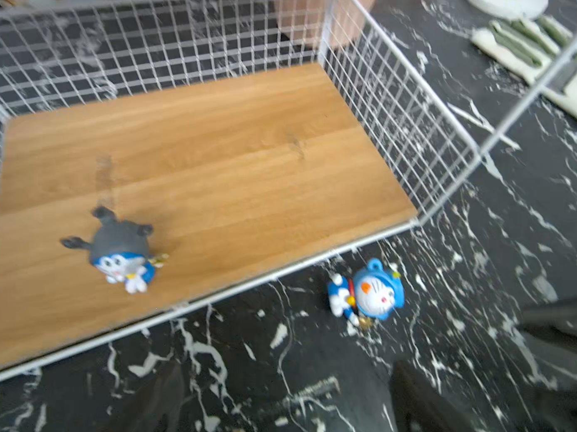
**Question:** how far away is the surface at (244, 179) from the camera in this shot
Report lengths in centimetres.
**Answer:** 22.0

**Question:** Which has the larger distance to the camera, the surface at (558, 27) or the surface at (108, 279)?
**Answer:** surface at (558, 27)

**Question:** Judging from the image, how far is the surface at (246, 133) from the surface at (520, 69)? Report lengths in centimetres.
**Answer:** 34.8

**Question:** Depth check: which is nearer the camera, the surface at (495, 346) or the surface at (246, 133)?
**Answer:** surface at (495, 346)

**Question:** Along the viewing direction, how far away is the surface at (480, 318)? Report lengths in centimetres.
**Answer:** 19.6

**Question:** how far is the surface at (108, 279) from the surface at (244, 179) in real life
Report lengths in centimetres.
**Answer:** 11.0

